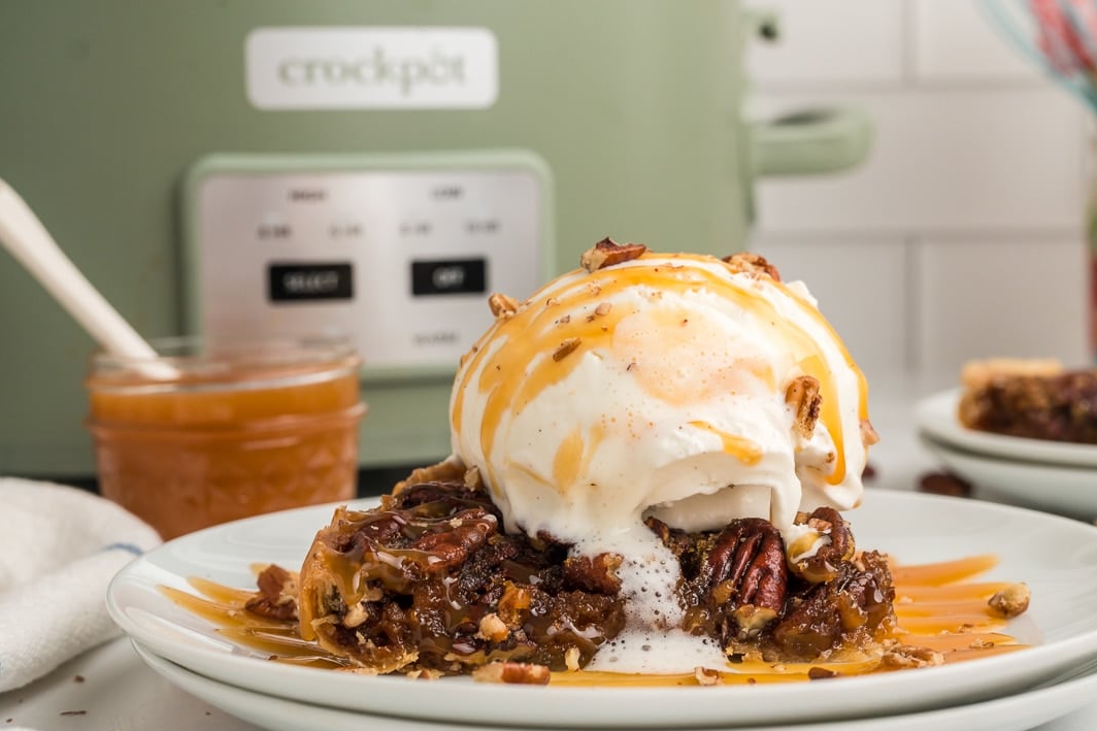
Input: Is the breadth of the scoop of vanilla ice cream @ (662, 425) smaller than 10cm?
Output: yes
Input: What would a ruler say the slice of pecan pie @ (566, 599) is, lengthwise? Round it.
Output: Measured along its longest side, the slice of pecan pie @ (566, 599) is about 11cm.
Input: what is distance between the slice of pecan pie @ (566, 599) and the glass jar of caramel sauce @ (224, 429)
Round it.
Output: The 3D distance between the slice of pecan pie @ (566, 599) and the glass jar of caramel sauce @ (224, 429) comes to 18cm.
